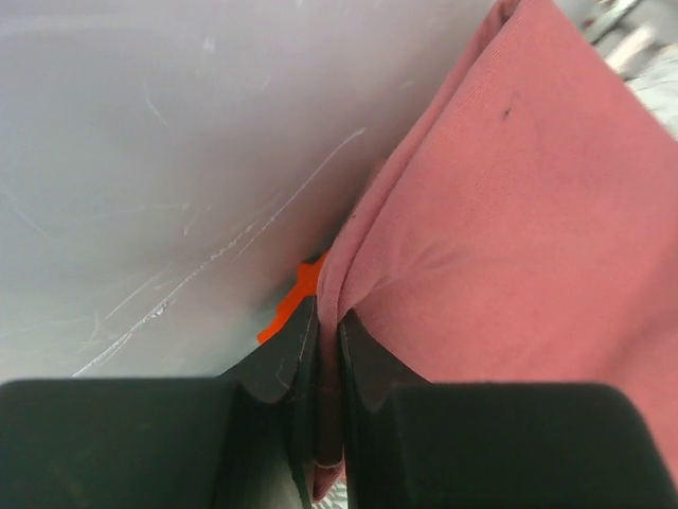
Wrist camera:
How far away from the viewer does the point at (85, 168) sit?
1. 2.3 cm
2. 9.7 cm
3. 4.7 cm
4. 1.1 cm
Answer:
2
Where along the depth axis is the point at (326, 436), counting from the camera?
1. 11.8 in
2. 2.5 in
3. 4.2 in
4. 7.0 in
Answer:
3
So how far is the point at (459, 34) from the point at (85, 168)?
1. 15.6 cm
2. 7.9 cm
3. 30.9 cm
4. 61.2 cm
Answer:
1
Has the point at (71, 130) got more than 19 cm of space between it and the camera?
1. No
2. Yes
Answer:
1
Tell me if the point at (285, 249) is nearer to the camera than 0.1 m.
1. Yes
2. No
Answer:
2
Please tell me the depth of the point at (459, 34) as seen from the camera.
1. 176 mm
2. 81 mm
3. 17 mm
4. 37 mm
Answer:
1
